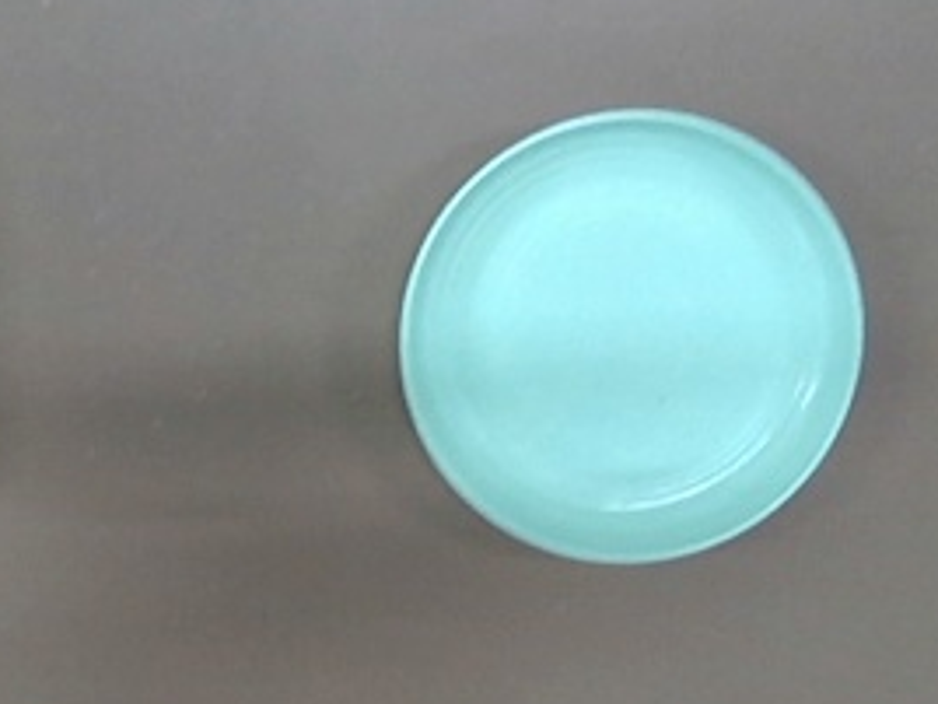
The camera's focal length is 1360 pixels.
> In a left-to-right scan of the image, is the green plate at (631, 313) met after or before the midpoint?
after
> To find the green plate at (631, 313) in a copy of this photo rotated 180 degrees, should you look on the left or right?
left
